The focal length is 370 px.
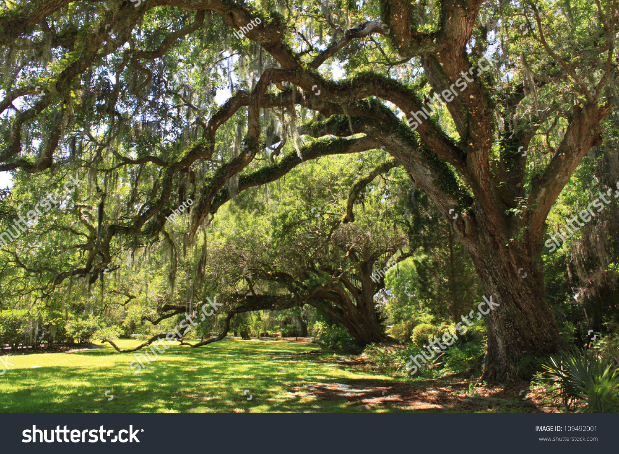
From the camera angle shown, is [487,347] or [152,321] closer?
[487,347]

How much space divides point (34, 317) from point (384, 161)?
13.3 meters

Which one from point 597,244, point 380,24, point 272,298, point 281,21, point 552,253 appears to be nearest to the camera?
point 281,21

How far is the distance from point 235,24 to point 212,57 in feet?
9.49

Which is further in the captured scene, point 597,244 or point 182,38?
point 597,244

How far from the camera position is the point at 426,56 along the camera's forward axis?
7148 mm

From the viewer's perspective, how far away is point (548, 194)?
6.58 meters

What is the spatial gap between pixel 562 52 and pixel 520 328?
527 cm

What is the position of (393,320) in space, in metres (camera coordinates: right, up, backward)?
(4.90, -5.44, -21.33)

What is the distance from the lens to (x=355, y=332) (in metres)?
15.5

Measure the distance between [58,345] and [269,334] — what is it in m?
23.1

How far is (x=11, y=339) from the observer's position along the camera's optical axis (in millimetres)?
14258

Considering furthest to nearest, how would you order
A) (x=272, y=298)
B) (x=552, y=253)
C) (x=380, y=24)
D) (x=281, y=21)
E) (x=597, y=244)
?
1. (x=272, y=298)
2. (x=552, y=253)
3. (x=597, y=244)
4. (x=380, y=24)
5. (x=281, y=21)

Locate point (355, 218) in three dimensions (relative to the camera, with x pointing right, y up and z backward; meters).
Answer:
(1.88, 0.33, -14.86)

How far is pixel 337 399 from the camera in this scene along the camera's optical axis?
623 cm

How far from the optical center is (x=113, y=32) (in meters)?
4.93

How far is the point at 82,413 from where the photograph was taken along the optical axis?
455 centimetres

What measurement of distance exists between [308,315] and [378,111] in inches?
819

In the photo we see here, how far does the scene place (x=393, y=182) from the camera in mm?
13469

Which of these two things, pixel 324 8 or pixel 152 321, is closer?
pixel 324 8

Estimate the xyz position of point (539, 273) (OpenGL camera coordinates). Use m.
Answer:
(4.34, -0.87, -6.94)

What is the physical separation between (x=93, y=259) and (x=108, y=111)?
3095 mm

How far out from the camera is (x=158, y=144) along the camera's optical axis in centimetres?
841
